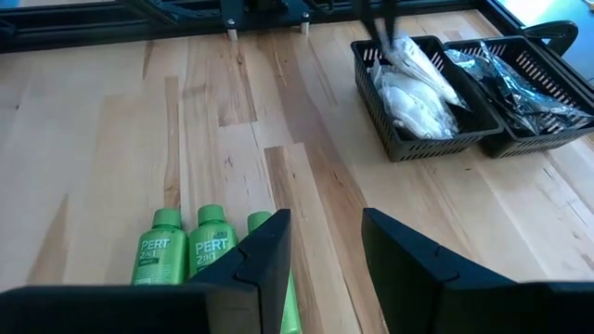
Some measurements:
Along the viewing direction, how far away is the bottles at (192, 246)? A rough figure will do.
0.24 m.
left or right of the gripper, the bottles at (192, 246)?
Left.
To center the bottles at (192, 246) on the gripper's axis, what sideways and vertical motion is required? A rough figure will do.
0.10 m to the left, then 0.09 m down.
